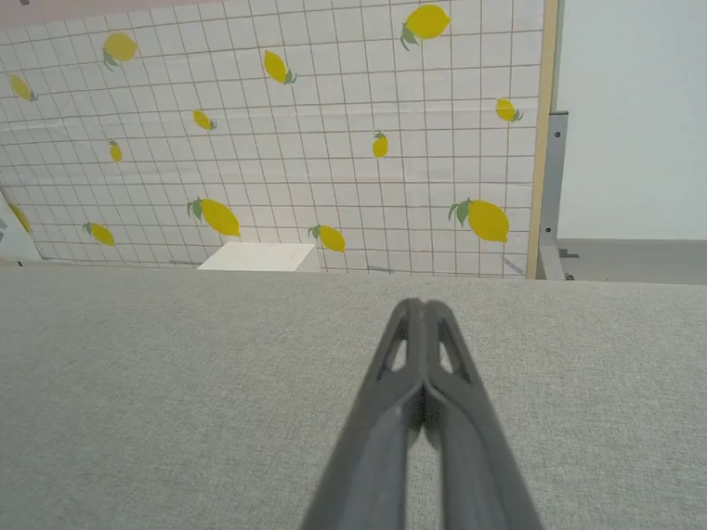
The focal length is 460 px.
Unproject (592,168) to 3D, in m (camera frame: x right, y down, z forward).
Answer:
(0.526, -0.213, 0.960)

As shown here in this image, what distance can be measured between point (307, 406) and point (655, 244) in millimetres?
1025

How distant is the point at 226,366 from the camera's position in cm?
34.1

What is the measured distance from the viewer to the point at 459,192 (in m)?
0.88

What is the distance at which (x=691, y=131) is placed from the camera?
0.87m

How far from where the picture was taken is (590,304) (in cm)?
36.1

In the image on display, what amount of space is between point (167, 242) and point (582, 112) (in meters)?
0.99

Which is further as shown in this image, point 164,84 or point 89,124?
point 89,124

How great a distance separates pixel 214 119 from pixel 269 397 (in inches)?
30.87

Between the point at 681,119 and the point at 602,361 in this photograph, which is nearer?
the point at 602,361

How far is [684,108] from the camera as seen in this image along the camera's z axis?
85.3 centimetres

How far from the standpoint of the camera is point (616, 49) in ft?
2.76

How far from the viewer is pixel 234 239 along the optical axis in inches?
43.24

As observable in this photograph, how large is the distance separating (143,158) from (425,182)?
622 mm

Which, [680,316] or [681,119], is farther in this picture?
[681,119]

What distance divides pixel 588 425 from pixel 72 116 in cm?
116.2

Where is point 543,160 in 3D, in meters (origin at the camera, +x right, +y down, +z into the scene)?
(0.346, -0.192, 0.806)

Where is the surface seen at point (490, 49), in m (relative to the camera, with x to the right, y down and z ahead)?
(0.228, -0.360, 0.747)

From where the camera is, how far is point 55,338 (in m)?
0.41

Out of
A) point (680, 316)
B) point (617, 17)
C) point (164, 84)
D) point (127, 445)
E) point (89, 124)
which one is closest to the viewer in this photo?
point (127, 445)

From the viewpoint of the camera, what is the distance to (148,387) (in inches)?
13.11

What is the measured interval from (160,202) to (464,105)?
2.359ft

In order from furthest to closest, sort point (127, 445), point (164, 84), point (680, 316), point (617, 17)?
1. point (164, 84)
2. point (617, 17)
3. point (680, 316)
4. point (127, 445)
